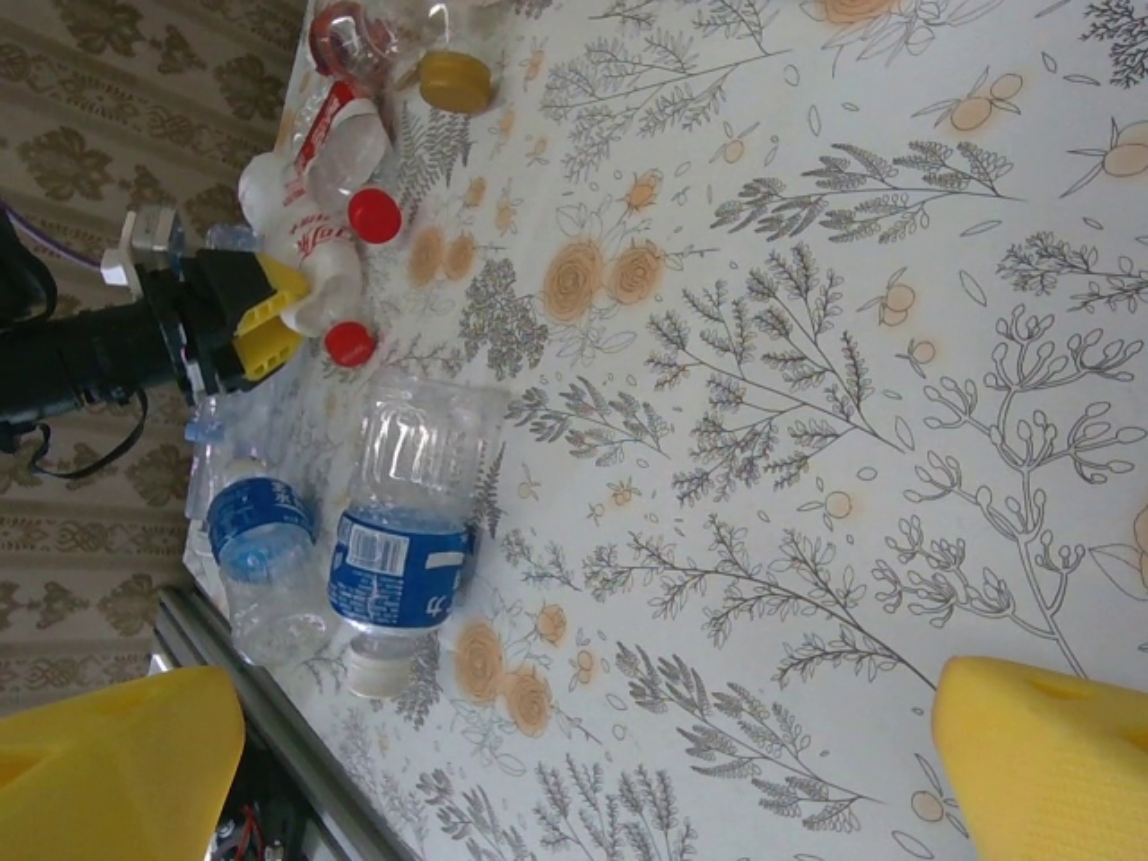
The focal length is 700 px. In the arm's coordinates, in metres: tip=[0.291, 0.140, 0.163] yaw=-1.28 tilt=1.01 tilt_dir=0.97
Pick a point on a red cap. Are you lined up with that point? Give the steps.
Red cap: at (372, 210)
Where the gripper would land, going straight down: (964, 653)
Offset right in the image ≈ -0.293 m
Offset up in the image ≈ 0.265 m
Image right, in the arm's axes = (cos(yaw), sin(yaw)) = (cos(-1.28), sin(-1.28)) = (0.287, -0.958)
Image up, in the arm's axes = (-sin(yaw), cos(yaw)) = (0.958, 0.287)
Move = offset right × image right + offset up × image up = -0.293 × (0.287, -0.958) + 0.265 × (0.958, 0.287) = (0.170, 0.357) m
Target = tip + move = (0.291, 0.140) + (0.170, 0.357) = (0.461, 0.497) m
Length of the move = √(0.170² + 0.357²) = 0.395 m
Lined up (within 0.02 m)? 0.395 ≥ 0.02, so no
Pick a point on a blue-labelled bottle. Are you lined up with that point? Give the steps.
Blue-labelled bottle: at (427, 431)
Where the gripper would land, going straight down: (964, 653)
Offset right in the image ≈ -0.276 m
Offset up in the image ≈ 0.123 m
Image right, in the arm's axes = (cos(yaw), sin(yaw)) = (cos(-1.28), sin(-1.28)) = (0.287, -0.958)
Image up, in the arm's axes = (-sin(yaw), cos(yaw)) = (0.958, 0.287)
Move = offset right × image right + offset up × image up = -0.276 × (0.287, -0.958) + 0.123 × (0.958, 0.287) = (0.039, 0.300) m
Target = tip + move = (0.291, 0.140) + (0.039, 0.300) = (0.330, 0.440) m
Length of the move = √(0.039² + 0.300²) = 0.303 m
Lined up (within 0.02 m)? 0.303 ≥ 0.02, so no
